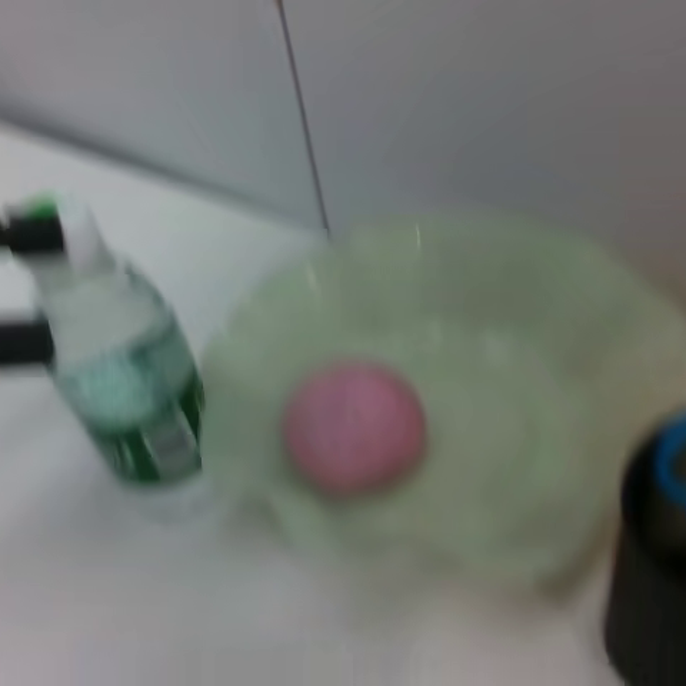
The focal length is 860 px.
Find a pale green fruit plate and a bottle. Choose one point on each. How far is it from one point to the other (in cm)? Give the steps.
Pale green fruit plate: at (542, 356), depth ≈ 43.0 cm
Bottle: at (123, 370), depth ≈ 35.1 cm
Offset in the image plane ≈ 19.4 cm
Depth offset = 43.0 - 35.1 = 7.9 cm
Distance = √(offset in the image plane² + depth offset²) = √(19.4² + 7.9²) = 20.9 cm
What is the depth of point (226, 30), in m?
0.481
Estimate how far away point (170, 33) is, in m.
0.515
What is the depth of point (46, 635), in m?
0.397
